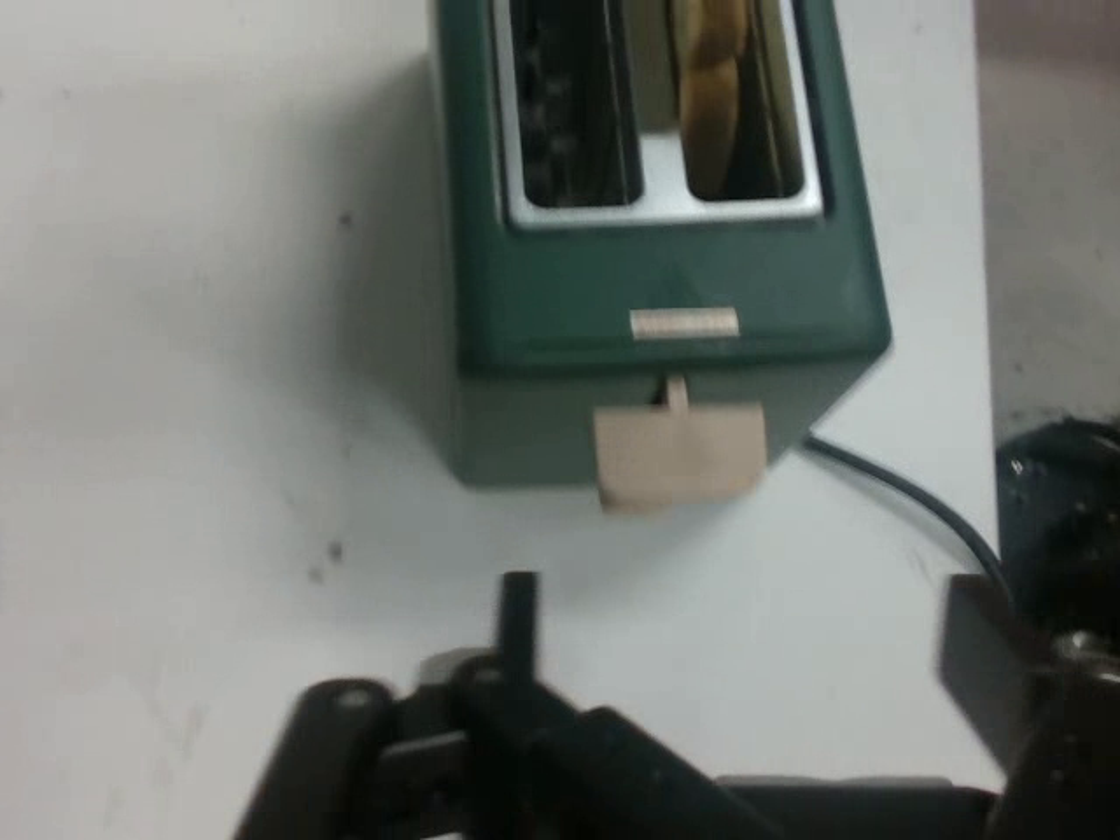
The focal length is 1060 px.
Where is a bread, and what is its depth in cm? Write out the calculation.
Pixel: (718, 88)
Endpoints: (679, 98), (739, 98)
Apparent size = 739 - 679 = 60 px
True size ≈ 1.7 cm
Distance from the camera = focal length * true size / apparent size = 1060 * 1.7 / 60 = 30.0 cm
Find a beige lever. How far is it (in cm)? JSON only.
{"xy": [678, 455], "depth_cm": 29.5}
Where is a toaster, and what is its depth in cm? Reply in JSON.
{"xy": [667, 300], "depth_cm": 29.8}
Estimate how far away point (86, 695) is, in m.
0.40
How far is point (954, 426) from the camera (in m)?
0.46
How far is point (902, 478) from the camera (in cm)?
44.1
